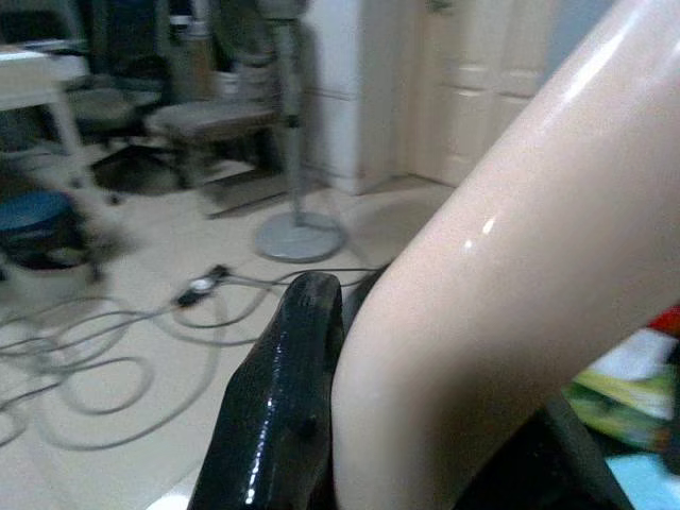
Could you check if the point at (584, 217) is closer to the camera than 1 in? Yes or no?
No.
Camera distance of the point at (578, 335)?
About 2.5 in from the camera.
The point at (661, 141) further away than the point at (132, 443)? Yes or no?
No.
What distance is the point at (612, 202) from the camera at?
2.2 in from the camera.
distance from the point at (615, 292) to the point at (584, 217)?
That's roughly 0.5 in.
Checking: how far is the point at (640, 216) from my camera right now?
I'd estimate 2.2 in.
Estimate the distance that separates the point at (612, 202) and the point at (132, 443).
~41.3 in
